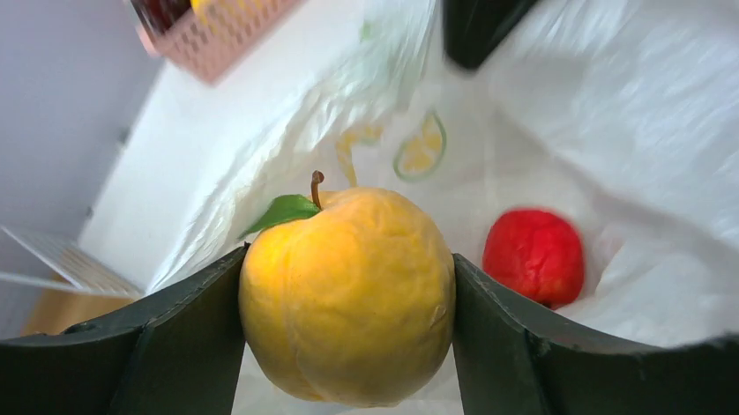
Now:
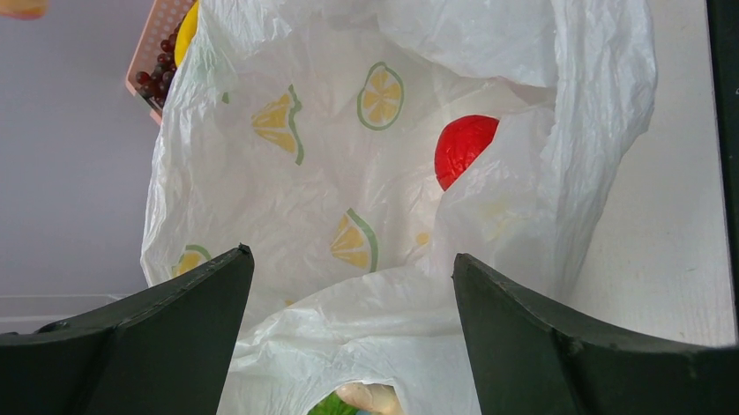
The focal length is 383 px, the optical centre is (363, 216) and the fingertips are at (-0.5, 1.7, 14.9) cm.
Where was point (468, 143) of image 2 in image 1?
[548, 248]
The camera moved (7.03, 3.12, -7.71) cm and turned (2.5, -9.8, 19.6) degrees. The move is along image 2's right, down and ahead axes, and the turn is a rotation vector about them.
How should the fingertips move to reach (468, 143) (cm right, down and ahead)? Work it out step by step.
In image 1: (548, 248)
Lens distortion: small
Without the rotation = (548, 248) rotated by (-2.5, 9.8, -19.6) degrees = (639, 186)
Shift in x = 639 - 468 = 171 px
Pixels from centre = 639 - 363 = 276 px
Depth = (focal length * move right - pixels from centre * move ahead) / shift = (383 * 7.03 - 276 * (-7.71)) / 171 = (2692.49 - (-2127.96)) / 171 = 4820.45 / 171 = 28.2 cm
Right of the camera = (x - centre x) * depth / focal length = (468 - 363) * 28.2 / 383 = 7.7 cm
Down from the camera = (y - centre y) * depth / focal length = (143 - 216) * 28.2 / 383 = -5.4 cm
From the fingertips = (right, down, depth) - fingertips = (7.7, -5.4, 28.2) - (-0.5, 1.7, 14.9) = (8.2, -7.1, 13.3) cm
Between the fingers? no
